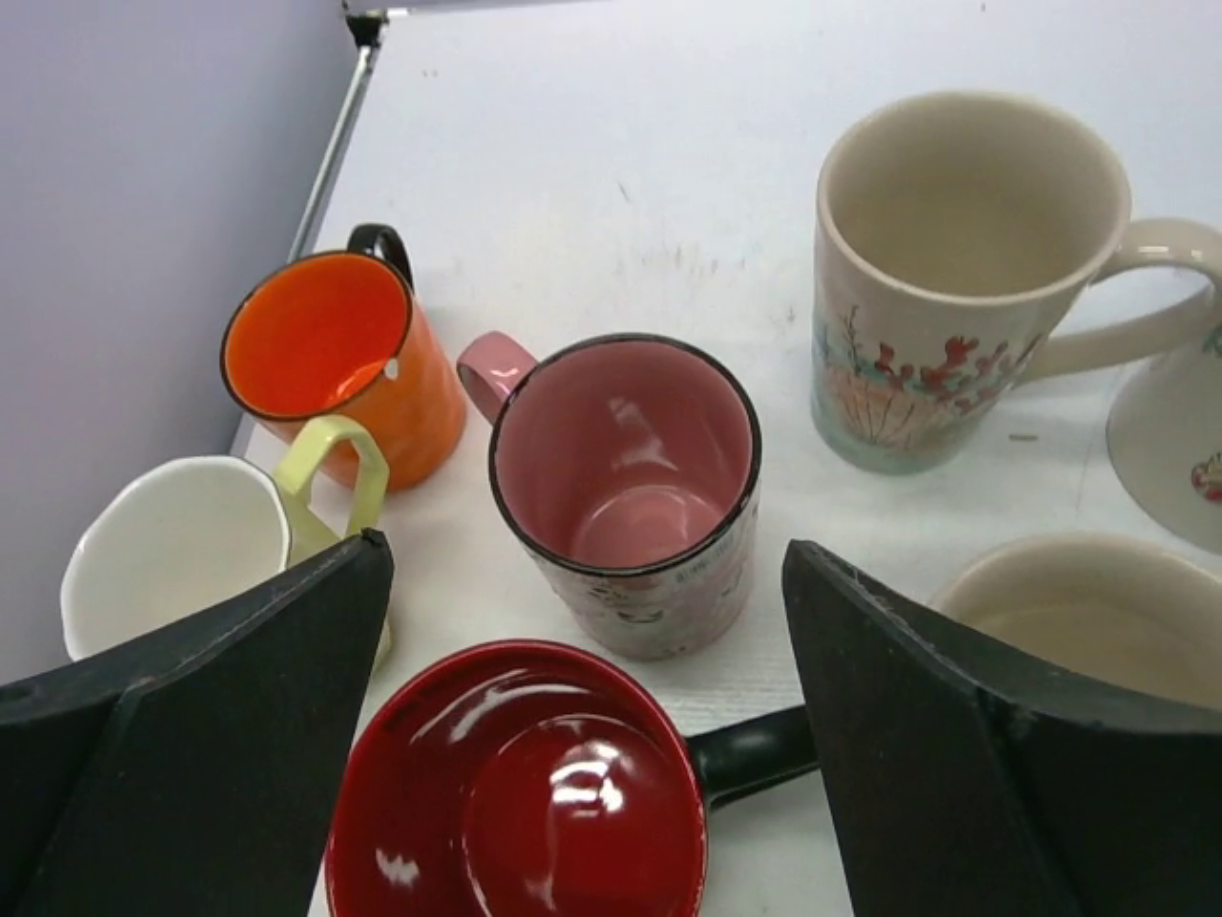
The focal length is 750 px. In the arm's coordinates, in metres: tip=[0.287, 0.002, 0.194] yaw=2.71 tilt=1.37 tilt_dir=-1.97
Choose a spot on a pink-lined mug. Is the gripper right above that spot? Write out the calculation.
Pink-lined mug: at (629, 488)
Going straight down, the gripper lands at: (658, 714)
Error right in the image ≈ -0.012 m
Error up in the image ≈ 0.097 m
Image right, in the arm's axes = (cos(yaw), sin(yaw)) = (cos(2.71), sin(2.71)) = (-0.908, 0.418)
Image up, in the arm's axes = (-sin(yaw), cos(yaw)) = (-0.418, -0.908)
Move = error right × image right + error up × image up = -0.012 × (-0.908, 0.418) + 0.097 × (-0.418, -0.908) = (-0.030, -0.093) m
Goal = tip + move = (0.287, 0.002) + (-0.030, -0.093) = (0.257, -0.091) m
Length of the move = √((-0.030)² + (-0.093)²) = 0.098 m
Lined up (within 0.02 m)? 0.098 ≥ 0.02, so no
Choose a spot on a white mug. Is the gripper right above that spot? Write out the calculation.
White mug: at (174, 554)
Going straight down, the gripper lands at: (658, 714)
Error right in the image ≈ -0.174 m
Error up in the image ≈ 0.043 m
Image right, in the arm's axes = (cos(yaw), sin(yaw)) = (cos(2.71), sin(2.71)) = (-0.908, 0.418)
Image up, in the arm's axes = (-sin(yaw), cos(yaw)) = (-0.418, -0.908)
Move = error right × image right + error up × image up = -0.174 × (-0.908, 0.418) + 0.043 × (-0.418, -0.908) = (0.140, -0.112) m
Goal = tip + move = (0.287, 0.002) + (0.140, -0.112) = (0.427, -0.110) m
Length of the move = √(0.140² + (-0.112)²) = 0.179 m
Lined up (within 0.02 m)? 0.179 ≥ 0.02, so no
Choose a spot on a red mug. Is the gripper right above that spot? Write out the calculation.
Red mug: at (518, 793)
Going straight down, the gripper lands at: (658, 714)
Error right in the image ≈ -0.052 m
Error up in the image ≈ -0.033 m
Image right, in the arm's axes = (cos(yaw), sin(yaw)) = (cos(2.71), sin(2.71)) = (-0.908, 0.418)
Image up, in the arm's axes = (-sin(yaw), cos(yaw)) = (-0.418, -0.908)
Move = error right × image right + error up × image up = -0.052 × (-0.908, 0.418) + (-0.033) × (-0.418, -0.908) = (0.061, 0.008) m
Goal = tip + move = (0.287, 0.002) + (0.061, 0.008) = (0.348, 0.010) m
Length of the move = √(0.061² + 0.008²) = 0.062 m
Lined up (within 0.02 m)? 0.062 ≥ 0.02, so no
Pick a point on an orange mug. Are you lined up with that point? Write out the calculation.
Orange mug: at (342, 362)
Going straight down, the gripper lands at: (658, 714)
Error right in the image ≈ -0.160 m
Error up in the image ≈ 0.173 m
Image right, in the arm's axes = (cos(yaw), sin(yaw)) = (cos(2.71), sin(2.71)) = (-0.908, 0.418)
Image up, in the arm's axes = (-sin(yaw), cos(yaw)) = (-0.418, -0.908)
Move = error right × image right + error up × image up = -0.160 × (-0.908, 0.418) + 0.173 × (-0.418, -0.908) = (0.073, -0.224) m
Goal = tip + move = (0.287, 0.002) + (0.073, -0.224) = (0.360, -0.222) m
Length of the move = √(0.073² + (-0.224)²) = 0.236 m
Lined up (within 0.02 m)? 0.236 ≥ 0.02, so no
